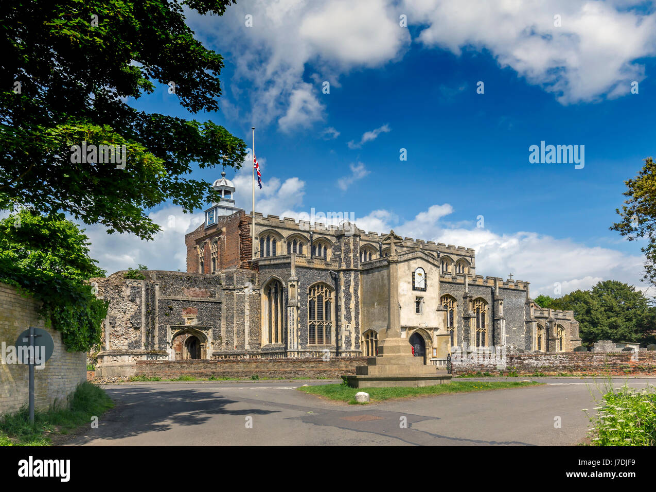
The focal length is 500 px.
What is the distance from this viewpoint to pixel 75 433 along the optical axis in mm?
10408

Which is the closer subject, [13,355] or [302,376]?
[13,355]

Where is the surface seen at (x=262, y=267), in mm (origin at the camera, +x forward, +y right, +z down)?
(37581, -4889, 1639)

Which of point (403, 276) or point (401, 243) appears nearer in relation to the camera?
point (403, 276)

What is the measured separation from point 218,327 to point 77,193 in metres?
26.7

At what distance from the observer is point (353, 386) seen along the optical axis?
1838 cm

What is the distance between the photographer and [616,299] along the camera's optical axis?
63343 mm

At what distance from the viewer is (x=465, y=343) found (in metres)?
44.1

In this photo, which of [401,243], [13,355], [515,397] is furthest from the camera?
[401,243]

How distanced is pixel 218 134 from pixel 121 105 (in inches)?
88.0

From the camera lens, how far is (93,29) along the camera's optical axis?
29.4 ft

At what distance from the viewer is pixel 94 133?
8935mm

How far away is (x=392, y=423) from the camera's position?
10.7 meters

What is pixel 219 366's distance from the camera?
2891 cm

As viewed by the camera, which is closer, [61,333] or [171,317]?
[61,333]

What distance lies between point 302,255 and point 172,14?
86.3ft

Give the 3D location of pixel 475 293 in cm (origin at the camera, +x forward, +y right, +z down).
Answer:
(4594, 1349, 435)

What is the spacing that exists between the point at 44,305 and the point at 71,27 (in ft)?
19.5

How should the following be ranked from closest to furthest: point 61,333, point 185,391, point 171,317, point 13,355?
point 13,355
point 61,333
point 185,391
point 171,317

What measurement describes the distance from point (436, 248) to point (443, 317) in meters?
15.8

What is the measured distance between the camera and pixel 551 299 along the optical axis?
263 ft

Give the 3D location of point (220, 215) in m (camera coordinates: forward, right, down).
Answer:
(47.63, -10.20, -2.90)

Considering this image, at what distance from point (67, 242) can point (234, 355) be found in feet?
73.1
